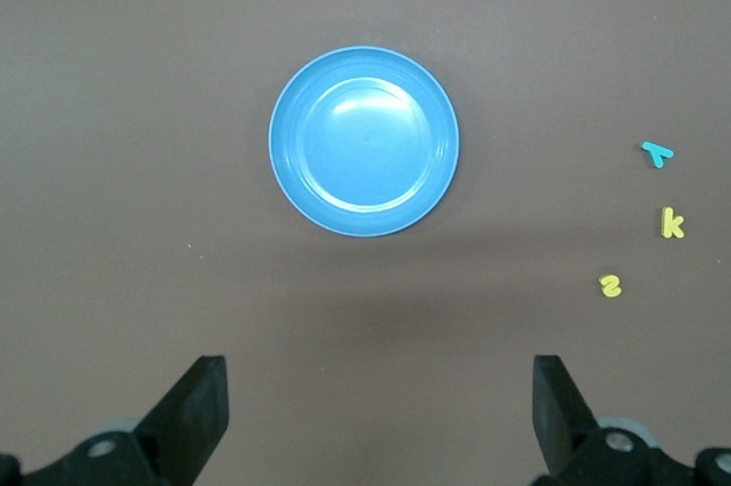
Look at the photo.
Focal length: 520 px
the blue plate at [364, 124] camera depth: 55.5 cm
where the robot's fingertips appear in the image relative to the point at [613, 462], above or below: above
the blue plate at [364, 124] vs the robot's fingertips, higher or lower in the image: higher
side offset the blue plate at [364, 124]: 4.4 cm to the left
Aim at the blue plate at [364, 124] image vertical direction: up
